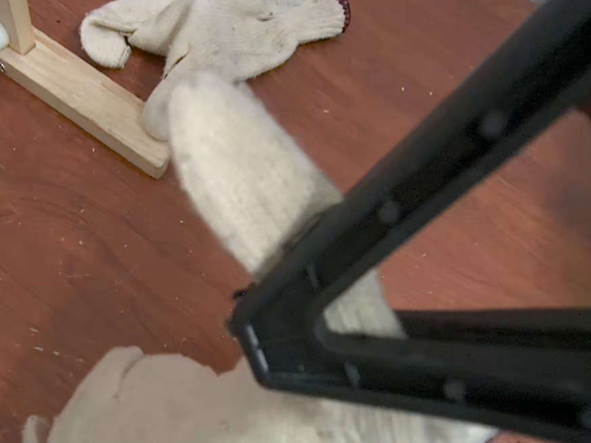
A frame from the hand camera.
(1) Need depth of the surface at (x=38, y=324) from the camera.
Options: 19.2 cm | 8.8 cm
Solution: 19.2 cm
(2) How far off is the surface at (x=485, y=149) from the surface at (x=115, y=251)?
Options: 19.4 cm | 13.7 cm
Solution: 19.4 cm
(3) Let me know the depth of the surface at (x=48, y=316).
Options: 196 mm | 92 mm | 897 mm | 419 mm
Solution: 196 mm
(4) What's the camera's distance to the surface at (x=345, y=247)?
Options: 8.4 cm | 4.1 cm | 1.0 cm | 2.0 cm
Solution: 8.4 cm
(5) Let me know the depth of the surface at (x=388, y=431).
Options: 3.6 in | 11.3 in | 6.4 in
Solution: 3.6 in
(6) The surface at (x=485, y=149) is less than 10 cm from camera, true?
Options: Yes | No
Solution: Yes
